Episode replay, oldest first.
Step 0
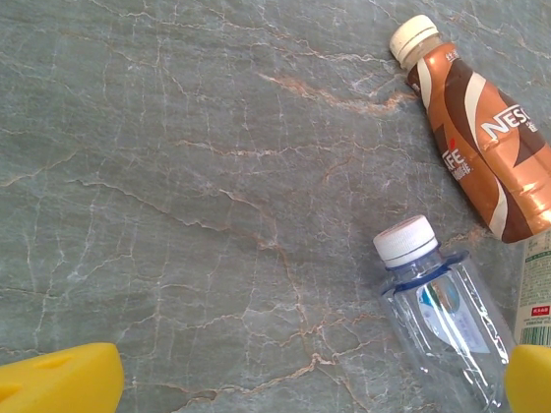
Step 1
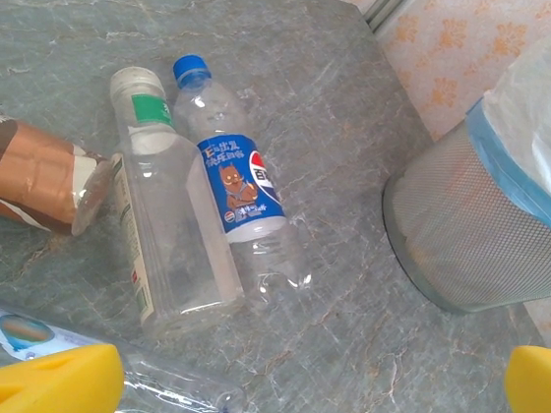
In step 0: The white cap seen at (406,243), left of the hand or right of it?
right
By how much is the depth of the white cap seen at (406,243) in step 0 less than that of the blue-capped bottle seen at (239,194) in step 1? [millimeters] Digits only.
94
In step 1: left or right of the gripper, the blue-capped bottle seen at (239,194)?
left
